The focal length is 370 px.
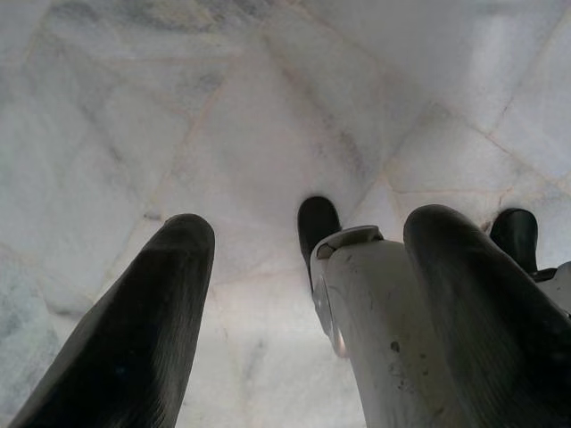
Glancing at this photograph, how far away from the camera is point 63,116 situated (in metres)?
0.641

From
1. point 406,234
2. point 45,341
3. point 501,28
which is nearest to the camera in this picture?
point 406,234

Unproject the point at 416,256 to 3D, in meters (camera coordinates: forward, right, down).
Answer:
(0.094, 0.033, 0.011)

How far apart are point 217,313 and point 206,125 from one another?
0.331 meters

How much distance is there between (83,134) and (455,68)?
64.5 centimetres

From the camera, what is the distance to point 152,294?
0.211 feet

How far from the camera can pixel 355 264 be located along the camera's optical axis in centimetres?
20.2

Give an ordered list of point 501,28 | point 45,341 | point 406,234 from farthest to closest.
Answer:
point 45,341 → point 501,28 → point 406,234

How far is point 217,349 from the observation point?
2.152ft

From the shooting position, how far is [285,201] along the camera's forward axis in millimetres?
620

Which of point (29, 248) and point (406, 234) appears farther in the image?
point (29, 248)

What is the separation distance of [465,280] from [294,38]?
603 millimetres

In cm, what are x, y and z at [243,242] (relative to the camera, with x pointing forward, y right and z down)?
(63.2, -7.8, 5.1)

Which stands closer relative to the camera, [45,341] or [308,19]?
[308,19]

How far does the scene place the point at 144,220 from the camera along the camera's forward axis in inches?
25.33

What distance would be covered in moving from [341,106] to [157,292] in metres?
0.579

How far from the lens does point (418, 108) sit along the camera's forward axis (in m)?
0.595

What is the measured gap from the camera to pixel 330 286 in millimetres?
216

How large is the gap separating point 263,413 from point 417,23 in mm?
730

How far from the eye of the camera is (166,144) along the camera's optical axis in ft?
2.053

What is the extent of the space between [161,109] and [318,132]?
0.271 meters

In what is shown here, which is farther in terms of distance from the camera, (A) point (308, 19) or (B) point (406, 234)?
(A) point (308, 19)

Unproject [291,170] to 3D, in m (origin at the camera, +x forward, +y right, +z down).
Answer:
(0.615, 0.005, -0.073)
